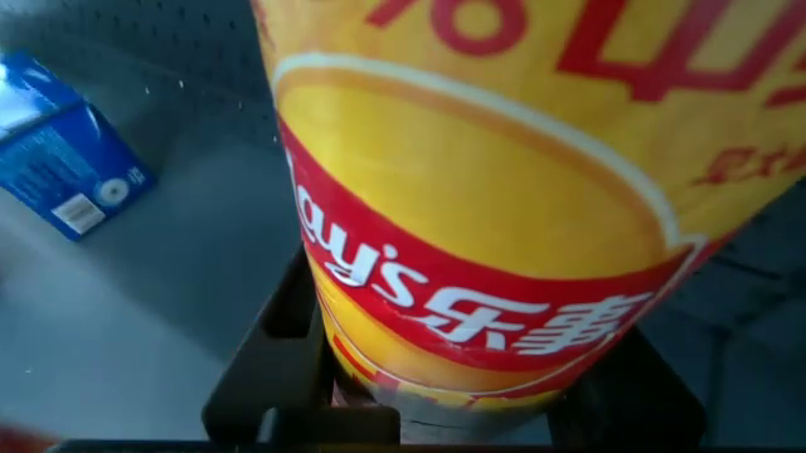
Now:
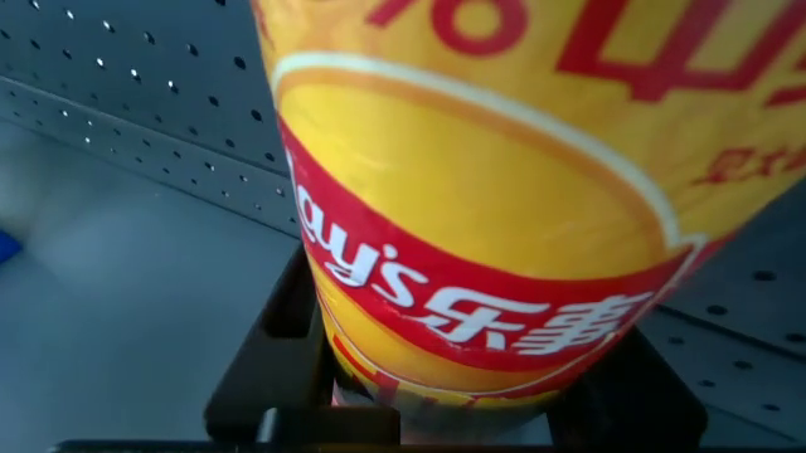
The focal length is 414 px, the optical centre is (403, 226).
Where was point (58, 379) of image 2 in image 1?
[187, 268]
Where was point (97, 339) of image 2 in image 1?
[210, 244]
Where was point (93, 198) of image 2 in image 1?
[199, 150]
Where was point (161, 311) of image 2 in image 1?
[252, 227]
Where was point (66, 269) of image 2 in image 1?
[183, 200]
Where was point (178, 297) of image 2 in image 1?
[263, 219]
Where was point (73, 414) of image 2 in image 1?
[199, 288]
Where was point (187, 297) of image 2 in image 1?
[269, 219]
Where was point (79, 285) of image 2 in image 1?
[194, 210]
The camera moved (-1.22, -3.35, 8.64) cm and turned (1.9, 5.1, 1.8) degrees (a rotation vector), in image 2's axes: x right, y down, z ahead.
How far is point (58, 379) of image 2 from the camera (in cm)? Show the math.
In image 1: (187, 268)
Lens distortion: small
With the camera's turn undone = (187, 268) rotated by (-1.9, -5.1, -1.8) degrees = (138, 292)
Shift in y = 292 − 379 = -87 px
Pixels from centre = 292 − 226 = 66 px
Depth = (focal length × move down − pixels from centre × move ahead) ÷ shift = (414 × (-3.35) − 66 × 8.64) ÷ (-87) = (-1386.9 − 570.24) ÷ (-87) = -1957.14 ÷ (-87) = 22.5 cm
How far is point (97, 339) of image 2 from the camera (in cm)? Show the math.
In image 1: (210, 244)
Lens distortion: small
With the camera's turn undone = (210, 244) rotated by (-1.9, -5.1, -1.8) degrees = (163, 266)
Shift in y = 266 − 339 = -73 px
Pixels from centre = 266 − 226 = 40 px
Depth = (focal length × move down − pixels from centre × move ahead) ÷ shift = (414 × (-3.35) − 40 × 8.64) ÷ (-73) = (-1386.9 − 345.6) ÷ (-73) = -1732.5 ÷ (-73) = 23.7 cm
